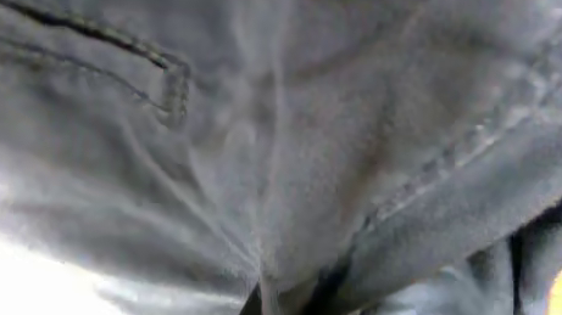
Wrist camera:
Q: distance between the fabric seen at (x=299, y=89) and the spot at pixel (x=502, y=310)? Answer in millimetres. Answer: Around 87 mm, point to point.
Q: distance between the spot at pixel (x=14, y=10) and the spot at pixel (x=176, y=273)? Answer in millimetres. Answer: Around 104 mm, point to point.
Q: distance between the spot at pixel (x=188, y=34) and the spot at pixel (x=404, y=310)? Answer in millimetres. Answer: Around 104 mm, point to point.
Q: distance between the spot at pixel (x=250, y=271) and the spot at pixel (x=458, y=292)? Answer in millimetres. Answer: Around 65 mm, point to point.
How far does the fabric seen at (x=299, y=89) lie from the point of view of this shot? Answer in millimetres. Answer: Roughly 109 mm from the viewpoint.
